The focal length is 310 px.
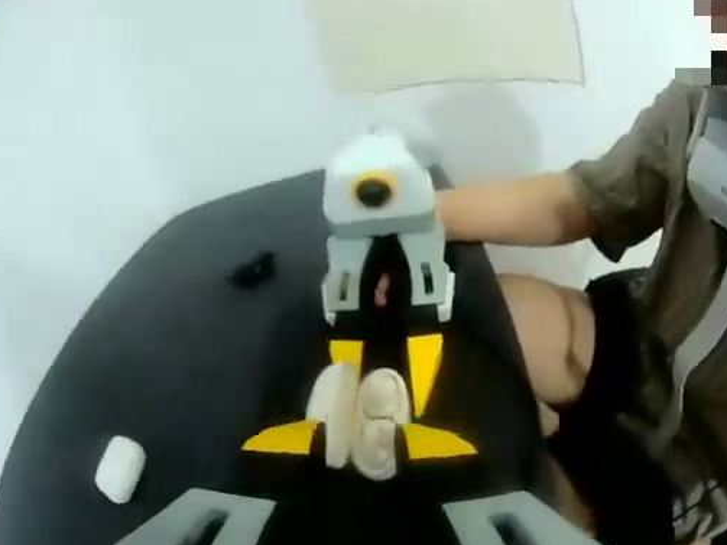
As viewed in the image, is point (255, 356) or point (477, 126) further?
point (477, 126)

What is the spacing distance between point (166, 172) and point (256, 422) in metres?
0.794

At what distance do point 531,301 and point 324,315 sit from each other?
0.691ft

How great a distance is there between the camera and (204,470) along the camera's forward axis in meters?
0.158

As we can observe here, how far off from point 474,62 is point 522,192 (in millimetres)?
432

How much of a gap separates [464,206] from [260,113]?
55.2cm

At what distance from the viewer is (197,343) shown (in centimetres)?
27.0

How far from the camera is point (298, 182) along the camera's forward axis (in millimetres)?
608

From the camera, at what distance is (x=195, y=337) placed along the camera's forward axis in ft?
0.913

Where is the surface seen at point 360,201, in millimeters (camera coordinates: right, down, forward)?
(-2, -46, 194)

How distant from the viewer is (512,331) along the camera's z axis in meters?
0.206

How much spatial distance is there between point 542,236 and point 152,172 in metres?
0.885

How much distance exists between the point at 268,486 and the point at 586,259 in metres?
0.953

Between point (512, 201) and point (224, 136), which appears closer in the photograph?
point (512, 201)

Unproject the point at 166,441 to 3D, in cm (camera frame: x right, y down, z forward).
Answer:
(-15.8, 13.4, 18.0)

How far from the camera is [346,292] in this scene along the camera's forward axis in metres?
0.207

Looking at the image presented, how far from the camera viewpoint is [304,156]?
672 mm

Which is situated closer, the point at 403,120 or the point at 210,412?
the point at 210,412

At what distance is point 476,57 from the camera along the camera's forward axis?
49.6 cm

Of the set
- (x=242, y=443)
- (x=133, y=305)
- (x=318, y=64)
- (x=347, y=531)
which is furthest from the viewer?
(x=318, y=64)

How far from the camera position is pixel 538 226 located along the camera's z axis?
28.0 centimetres

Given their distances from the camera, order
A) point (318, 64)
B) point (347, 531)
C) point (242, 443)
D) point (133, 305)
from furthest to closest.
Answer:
point (318, 64) → point (133, 305) → point (242, 443) → point (347, 531)

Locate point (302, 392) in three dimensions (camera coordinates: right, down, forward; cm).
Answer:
(-4.3, 8.5, 20.3)
